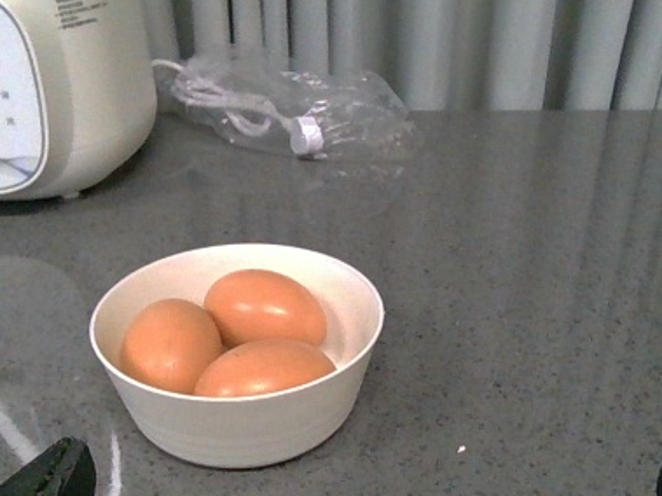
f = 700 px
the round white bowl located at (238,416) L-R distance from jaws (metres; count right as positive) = -0.032
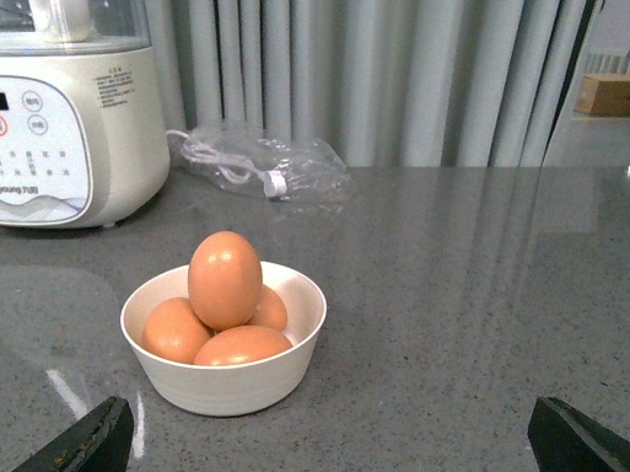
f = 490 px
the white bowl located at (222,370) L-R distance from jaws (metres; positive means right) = -0.037
